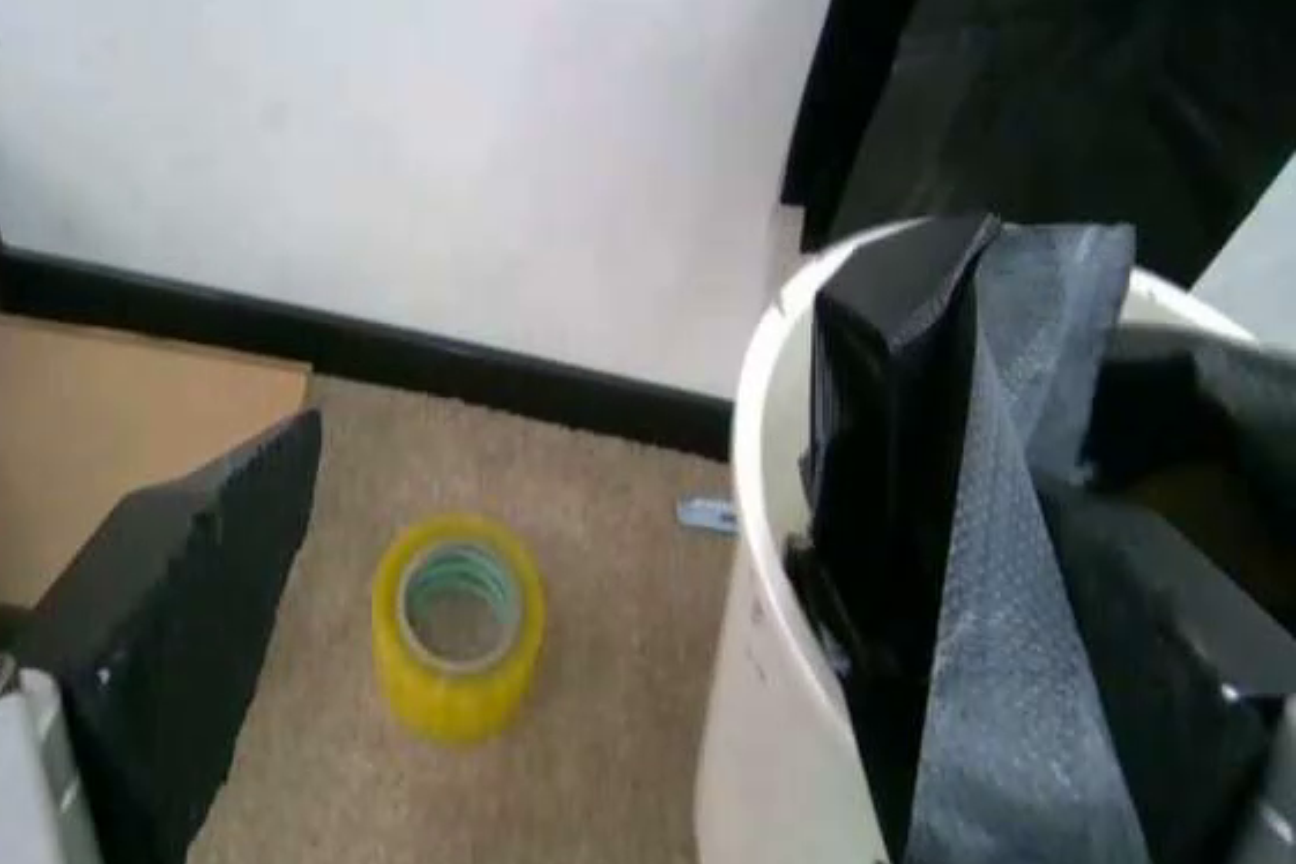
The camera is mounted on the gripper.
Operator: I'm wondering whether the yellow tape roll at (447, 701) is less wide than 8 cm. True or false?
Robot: false
